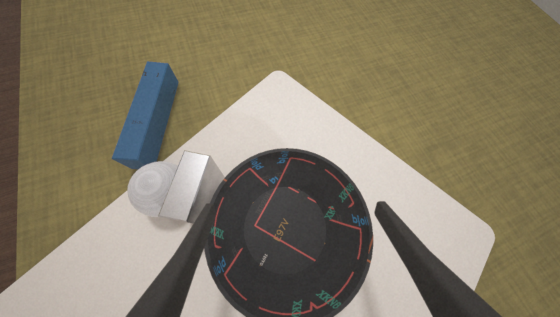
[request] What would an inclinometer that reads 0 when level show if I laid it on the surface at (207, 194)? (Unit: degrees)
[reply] 90°
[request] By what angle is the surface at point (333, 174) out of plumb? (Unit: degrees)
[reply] 22°
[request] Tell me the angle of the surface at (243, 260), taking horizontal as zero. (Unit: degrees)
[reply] 53°
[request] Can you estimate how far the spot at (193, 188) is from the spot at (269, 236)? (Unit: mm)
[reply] 77 millimeters
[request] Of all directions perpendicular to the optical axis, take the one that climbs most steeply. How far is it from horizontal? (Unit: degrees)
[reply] 21°
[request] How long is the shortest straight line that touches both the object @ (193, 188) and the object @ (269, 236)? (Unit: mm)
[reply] 4 millimeters
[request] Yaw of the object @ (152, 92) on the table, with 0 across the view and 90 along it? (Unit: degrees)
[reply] 88°
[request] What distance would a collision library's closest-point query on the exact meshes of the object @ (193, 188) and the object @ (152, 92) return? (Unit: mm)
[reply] 46 millimeters
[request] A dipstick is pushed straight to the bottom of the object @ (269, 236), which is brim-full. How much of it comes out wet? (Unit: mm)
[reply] 34 millimeters
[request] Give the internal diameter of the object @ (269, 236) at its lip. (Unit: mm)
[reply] 111 millimeters
